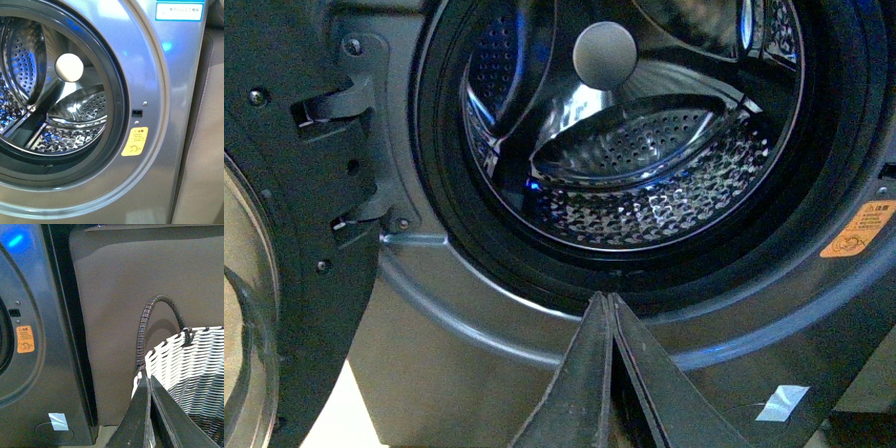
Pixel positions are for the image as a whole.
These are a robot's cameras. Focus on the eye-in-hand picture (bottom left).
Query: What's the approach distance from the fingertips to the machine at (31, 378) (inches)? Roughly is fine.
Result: 9 inches
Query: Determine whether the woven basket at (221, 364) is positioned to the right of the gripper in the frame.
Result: Yes
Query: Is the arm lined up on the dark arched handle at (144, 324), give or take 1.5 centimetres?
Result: No
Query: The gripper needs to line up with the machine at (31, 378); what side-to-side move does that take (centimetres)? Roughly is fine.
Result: Left: 22 centimetres
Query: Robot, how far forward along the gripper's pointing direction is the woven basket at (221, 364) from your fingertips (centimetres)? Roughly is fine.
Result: 22 centimetres
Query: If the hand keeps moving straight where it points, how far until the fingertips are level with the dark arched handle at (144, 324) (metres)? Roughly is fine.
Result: 0.13 metres
